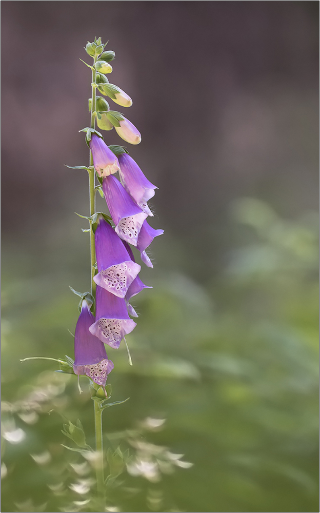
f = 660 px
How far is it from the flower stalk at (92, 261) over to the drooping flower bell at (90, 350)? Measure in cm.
Approx. 5.1 cm
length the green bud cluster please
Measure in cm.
Approx. 5.9 cm
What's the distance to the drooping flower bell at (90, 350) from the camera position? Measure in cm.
Approx. 37.8 cm
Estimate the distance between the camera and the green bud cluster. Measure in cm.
Approx. 37.5 cm
